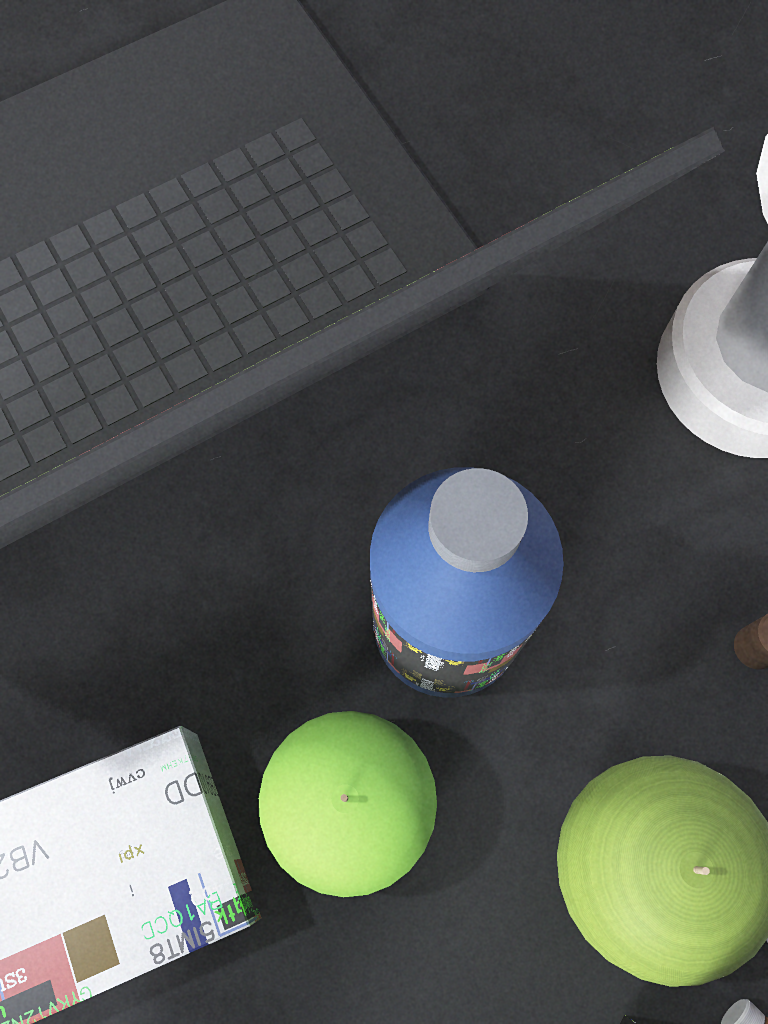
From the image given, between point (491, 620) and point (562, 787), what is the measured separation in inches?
5.48

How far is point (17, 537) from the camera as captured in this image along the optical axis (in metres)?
0.457

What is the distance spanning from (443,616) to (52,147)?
361mm

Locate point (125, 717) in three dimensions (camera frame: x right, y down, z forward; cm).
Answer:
(-11.6, 9.2, 43.4)

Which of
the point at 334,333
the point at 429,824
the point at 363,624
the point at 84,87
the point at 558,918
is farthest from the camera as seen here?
the point at 84,87

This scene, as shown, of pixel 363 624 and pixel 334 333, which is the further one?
pixel 363 624

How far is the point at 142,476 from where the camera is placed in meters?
0.471

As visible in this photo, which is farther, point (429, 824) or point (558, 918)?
point (558, 918)

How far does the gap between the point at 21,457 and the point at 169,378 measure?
7.9 centimetres

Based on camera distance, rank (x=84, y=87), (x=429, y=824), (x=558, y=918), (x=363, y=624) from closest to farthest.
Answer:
1. (x=429, y=824)
2. (x=558, y=918)
3. (x=363, y=624)
4. (x=84, y=87)

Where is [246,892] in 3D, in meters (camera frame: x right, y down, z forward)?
(-0.056, 0.156, 0.395)

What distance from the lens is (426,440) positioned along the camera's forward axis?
0.477 metres

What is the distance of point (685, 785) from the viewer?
14.14 inches

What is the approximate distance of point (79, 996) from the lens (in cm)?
36.3

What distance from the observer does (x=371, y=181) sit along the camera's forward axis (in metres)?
0.511

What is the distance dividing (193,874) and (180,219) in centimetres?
32.1

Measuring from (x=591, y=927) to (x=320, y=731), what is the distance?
12.4 centimetres

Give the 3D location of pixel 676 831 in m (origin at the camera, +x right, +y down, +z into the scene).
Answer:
(0.105, 0.115, 0.346)

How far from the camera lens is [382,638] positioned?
39.6 cm

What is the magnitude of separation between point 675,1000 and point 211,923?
0.193 metres

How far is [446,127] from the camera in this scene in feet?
1.760

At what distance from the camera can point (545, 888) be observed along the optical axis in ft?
1.349
